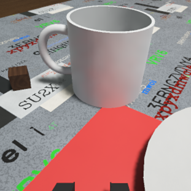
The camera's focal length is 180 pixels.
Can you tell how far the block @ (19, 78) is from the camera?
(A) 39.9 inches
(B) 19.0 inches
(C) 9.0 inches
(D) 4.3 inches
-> C
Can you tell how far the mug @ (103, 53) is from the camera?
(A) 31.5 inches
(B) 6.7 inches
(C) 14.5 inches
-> B
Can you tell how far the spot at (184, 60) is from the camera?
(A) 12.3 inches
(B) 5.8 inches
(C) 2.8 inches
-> A
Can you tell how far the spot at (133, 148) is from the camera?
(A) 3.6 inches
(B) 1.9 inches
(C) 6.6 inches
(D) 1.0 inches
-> C
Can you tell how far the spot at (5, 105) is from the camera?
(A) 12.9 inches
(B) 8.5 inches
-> B
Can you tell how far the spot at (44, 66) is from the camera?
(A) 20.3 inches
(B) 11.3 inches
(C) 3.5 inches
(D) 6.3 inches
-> B
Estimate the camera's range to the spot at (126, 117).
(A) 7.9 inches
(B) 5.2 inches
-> A
